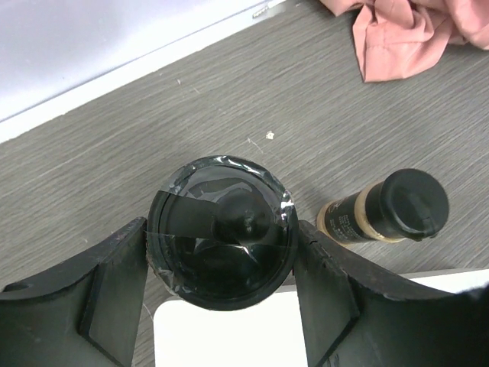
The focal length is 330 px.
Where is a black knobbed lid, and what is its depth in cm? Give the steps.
Position in the image: (221, 227)
Edges: (222, 156), (222, 310)
Size in the image = 310 - 156 = 154 px
Real size ≈ 6.0 cm
Distance from the camera = focal length × real size / size in the image = 330 × 6.0 / 154 = 12.9 cm
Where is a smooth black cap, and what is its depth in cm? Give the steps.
Position in the image: (412, 199)
Edges: (387, 177), (440, 230)
Size in the image = √((440 - 387)² + (230 - 177)²) = 75 px
Real size ≈ 4.0 cm
Distance from the camera = focal length × real size / size in the image = 330 × 4.0 / 75 = 17.6 cm
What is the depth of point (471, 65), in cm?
34.3
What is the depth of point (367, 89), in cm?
32.3
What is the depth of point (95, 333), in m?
0.085
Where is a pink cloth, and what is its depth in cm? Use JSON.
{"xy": [406, 30], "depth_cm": 32.2}
